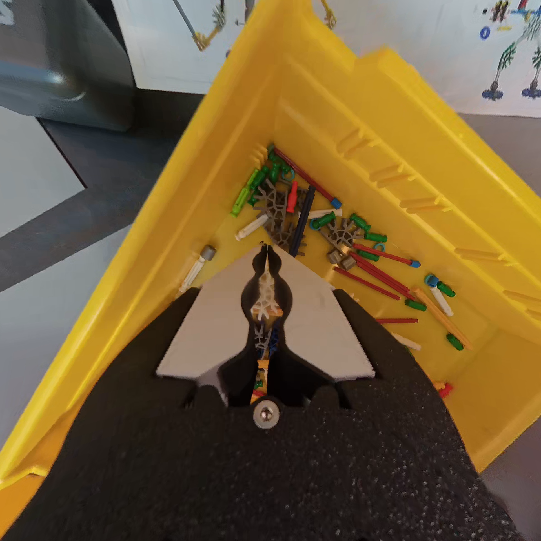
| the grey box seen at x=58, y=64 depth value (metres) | 0.10 |
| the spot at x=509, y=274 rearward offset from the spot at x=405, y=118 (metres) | 0.05 |
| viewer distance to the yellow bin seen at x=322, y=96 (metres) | 0.09 |
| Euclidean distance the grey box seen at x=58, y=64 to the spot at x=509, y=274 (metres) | 0.24 |
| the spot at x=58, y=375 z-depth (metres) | 0.08 |
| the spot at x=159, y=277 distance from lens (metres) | 0.11 |
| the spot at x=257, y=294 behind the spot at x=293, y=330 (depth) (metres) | 0.03 |
